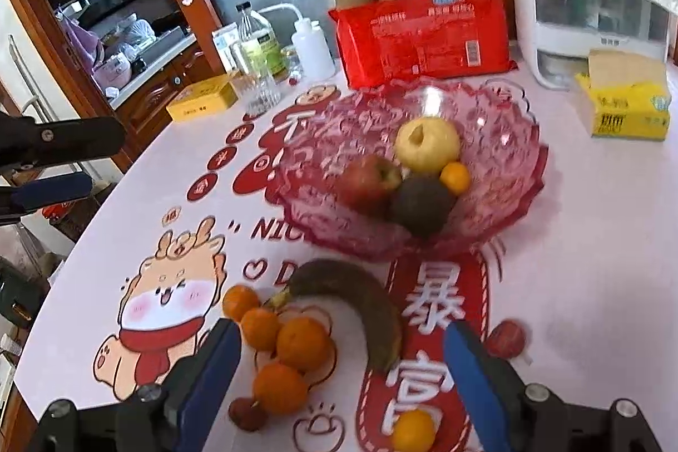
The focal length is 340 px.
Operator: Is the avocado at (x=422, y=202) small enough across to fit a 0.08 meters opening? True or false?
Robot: True
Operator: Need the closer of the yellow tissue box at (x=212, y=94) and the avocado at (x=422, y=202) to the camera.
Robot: The avocado
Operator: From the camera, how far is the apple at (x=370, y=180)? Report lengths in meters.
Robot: 0.320 meters
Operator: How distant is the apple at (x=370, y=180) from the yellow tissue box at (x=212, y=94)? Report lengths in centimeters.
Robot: 50.9 centimeters
